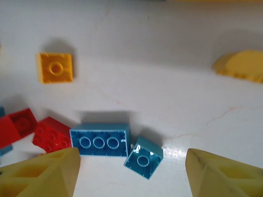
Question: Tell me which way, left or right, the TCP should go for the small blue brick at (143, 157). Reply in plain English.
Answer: Relative to the end effector, the small blue brick at (143, 157) falls on the right.

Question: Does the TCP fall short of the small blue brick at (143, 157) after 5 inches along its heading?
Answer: No

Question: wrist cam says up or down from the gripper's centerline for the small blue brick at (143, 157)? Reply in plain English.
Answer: In this camera frame, the fingers aim at the small blue brick at (143, 157) once they move down.

